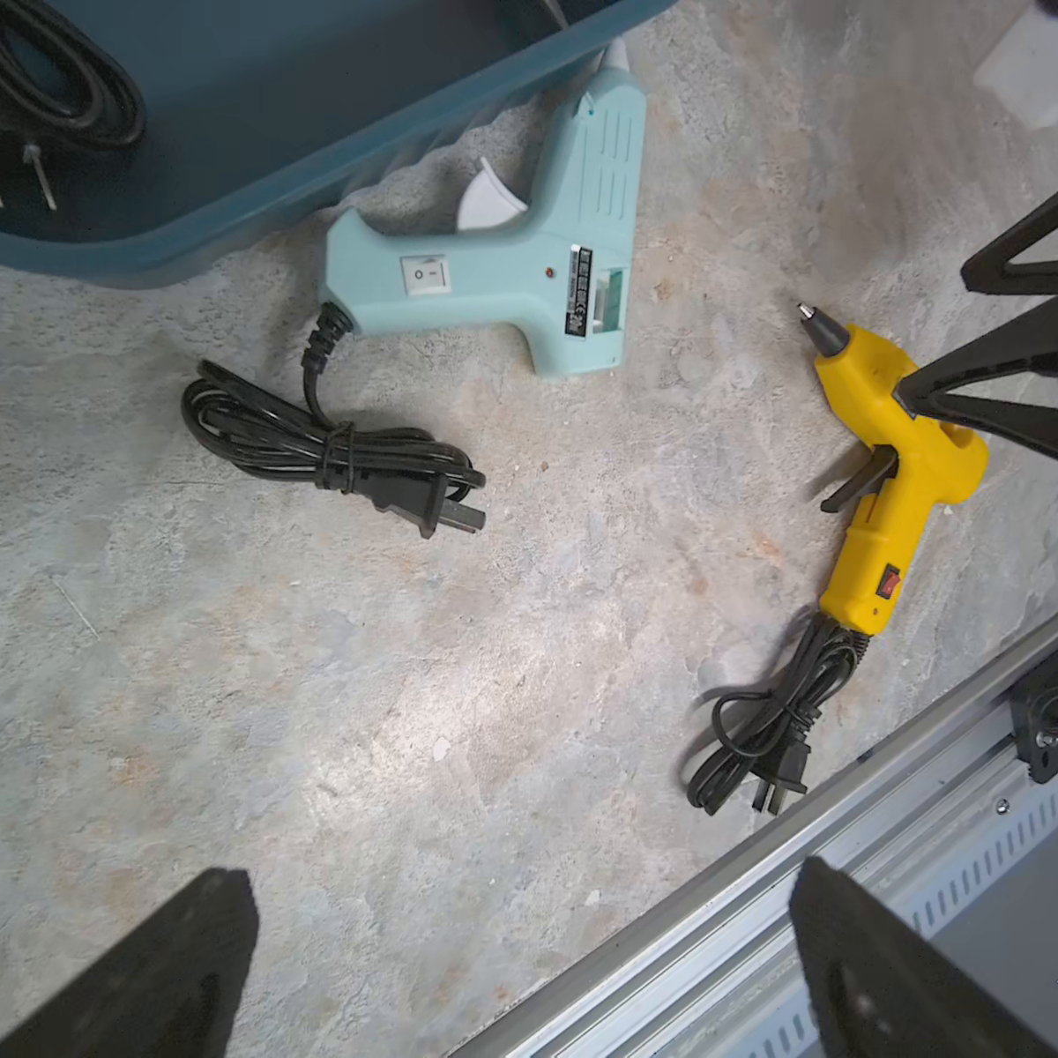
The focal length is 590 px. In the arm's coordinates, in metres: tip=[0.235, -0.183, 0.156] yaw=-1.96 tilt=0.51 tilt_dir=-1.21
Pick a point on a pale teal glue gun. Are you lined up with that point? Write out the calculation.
Pale teal glue gun: at (530, 265)
Where the gripper would land: (386, 648)
Gap right in the image ≈ 0.050 m
Gap up in the image ≈ 0.129 m
Image right, in the arm's axes = (cos(yaw), sin(yaw)) = (cos(-1.96), sin(-1.96)) = (-0.379, -0.925)
Image up, in the arm's axes = (-sin(yaw), cos(yaw)) = (0.925, -0.379)
Move = gap right × image right + gap up × image up = 0.050 × (-0.379, -0.925) + 0.129 × (0.925, -0.379) = (0.100, -0.095) m
Target = tip + move = (0.235, -0.183) + (0.100, -0.095) = (0.335, -0.278) m
Distance to move = √(0.100² + (-0.095)²) = 0.138 m
Lined up (within 0.02 m)? 0.138 ≥ 0.02, so no
